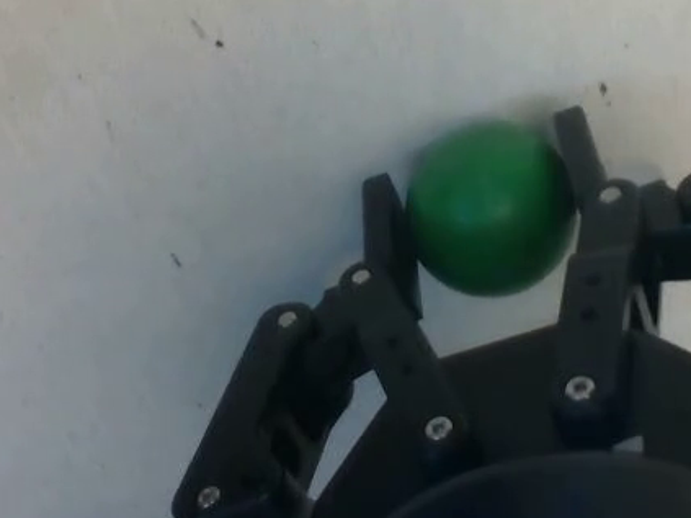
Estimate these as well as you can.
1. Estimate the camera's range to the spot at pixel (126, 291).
11.7 inches
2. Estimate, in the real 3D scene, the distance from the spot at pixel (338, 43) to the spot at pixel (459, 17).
1.2 inches
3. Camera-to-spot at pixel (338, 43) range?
9.9 inches
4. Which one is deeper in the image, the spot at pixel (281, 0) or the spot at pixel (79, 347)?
The spot at pixel (79, 347)
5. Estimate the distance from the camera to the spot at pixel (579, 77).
10.0 inches
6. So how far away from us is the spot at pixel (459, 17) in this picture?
9.7 inches
